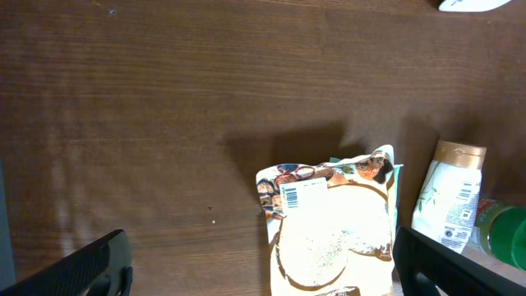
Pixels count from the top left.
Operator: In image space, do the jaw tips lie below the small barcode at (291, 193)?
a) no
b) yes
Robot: b
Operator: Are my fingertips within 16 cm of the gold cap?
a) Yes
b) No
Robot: b
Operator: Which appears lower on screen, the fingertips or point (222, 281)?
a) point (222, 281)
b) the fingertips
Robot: a
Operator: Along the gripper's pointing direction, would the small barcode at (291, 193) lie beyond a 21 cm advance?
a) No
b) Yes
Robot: a
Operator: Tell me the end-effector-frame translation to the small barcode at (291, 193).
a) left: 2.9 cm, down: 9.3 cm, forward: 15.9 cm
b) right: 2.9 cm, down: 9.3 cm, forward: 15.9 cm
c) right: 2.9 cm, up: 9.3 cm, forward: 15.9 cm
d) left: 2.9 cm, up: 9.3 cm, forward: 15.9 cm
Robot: b
